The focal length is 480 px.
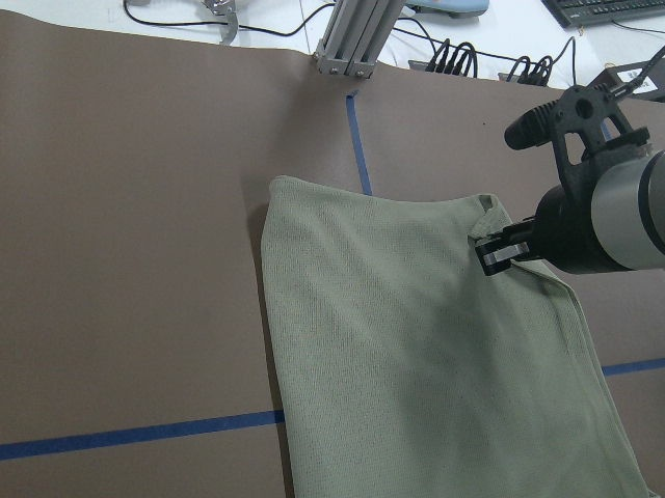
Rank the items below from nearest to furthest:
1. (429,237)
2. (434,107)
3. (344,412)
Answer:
(344,412) → (429,237) → (434,107)

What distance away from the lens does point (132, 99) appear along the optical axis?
0.474 meters

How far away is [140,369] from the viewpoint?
37.2cm

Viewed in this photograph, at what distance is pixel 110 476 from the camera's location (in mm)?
337

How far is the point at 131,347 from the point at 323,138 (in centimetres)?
29.1

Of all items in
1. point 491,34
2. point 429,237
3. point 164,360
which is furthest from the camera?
point 491,34

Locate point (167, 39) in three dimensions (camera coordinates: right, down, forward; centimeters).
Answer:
(-17.8, -22.9, 51.9)

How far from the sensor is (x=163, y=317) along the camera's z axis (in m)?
0.395

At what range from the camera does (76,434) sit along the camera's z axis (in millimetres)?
342

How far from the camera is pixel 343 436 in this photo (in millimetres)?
396

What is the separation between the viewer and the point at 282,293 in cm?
43.4

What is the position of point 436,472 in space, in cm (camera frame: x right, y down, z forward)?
(8.8, 18.7, 40.9)

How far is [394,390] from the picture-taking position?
16.85 inches

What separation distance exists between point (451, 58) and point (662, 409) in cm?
54.0

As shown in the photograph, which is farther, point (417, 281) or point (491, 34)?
point (491, 34)

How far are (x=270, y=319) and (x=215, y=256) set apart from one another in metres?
0.075

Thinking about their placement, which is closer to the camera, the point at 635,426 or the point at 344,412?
the point at 344,412

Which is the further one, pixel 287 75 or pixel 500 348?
pixel 287 75

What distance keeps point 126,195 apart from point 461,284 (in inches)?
13.21

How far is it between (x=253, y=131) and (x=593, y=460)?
1.535 feet

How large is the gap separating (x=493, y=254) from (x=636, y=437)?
0.848 feet

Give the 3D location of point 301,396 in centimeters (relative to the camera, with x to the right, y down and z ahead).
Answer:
(-2.6, 12.0, 39.9)

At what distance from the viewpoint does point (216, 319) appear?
1.338 feet
